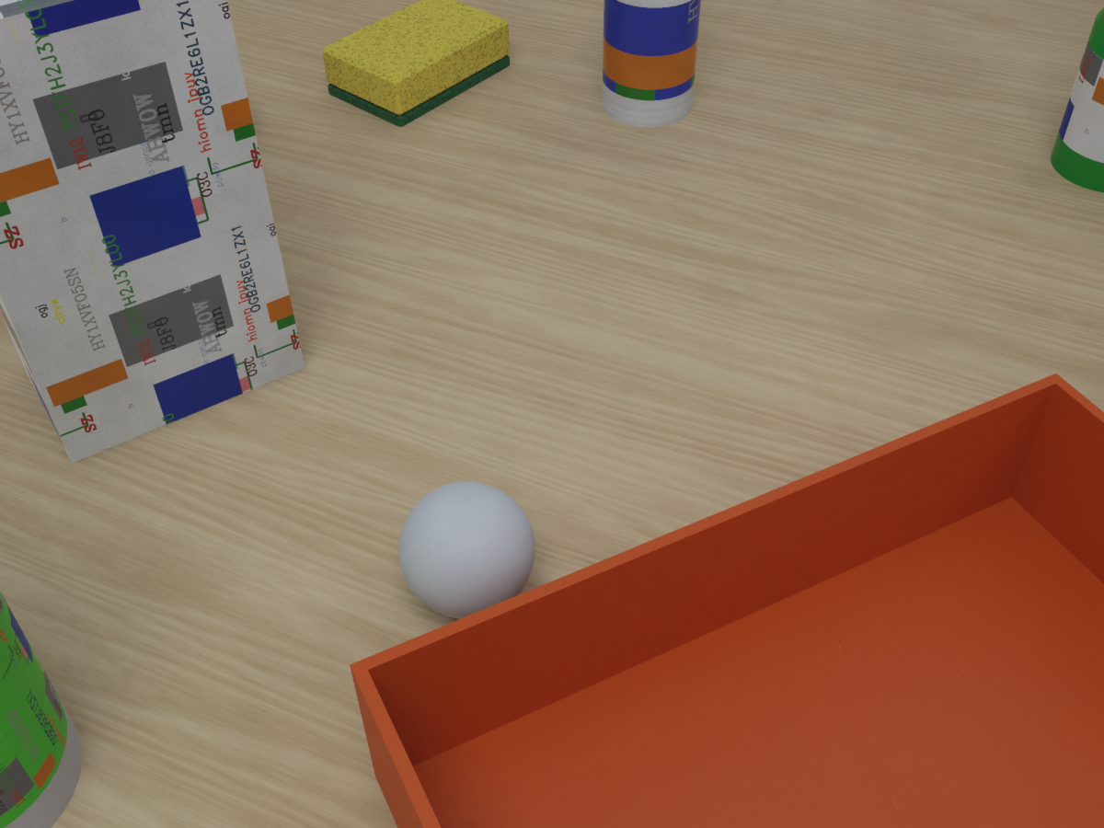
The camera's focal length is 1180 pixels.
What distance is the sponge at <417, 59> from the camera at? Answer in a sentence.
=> It's 59.5 centimetres away.
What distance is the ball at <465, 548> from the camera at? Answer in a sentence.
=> It's 35.2 centimetres away.
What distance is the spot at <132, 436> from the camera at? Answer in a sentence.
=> It's 43.9 centimetres away.
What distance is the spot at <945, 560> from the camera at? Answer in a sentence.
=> It's 39.2 centimetres away.
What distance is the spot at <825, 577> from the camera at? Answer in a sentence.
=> It's 38.5 centimetres away.
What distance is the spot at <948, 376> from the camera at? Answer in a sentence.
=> It's 46.1 centimetres away.
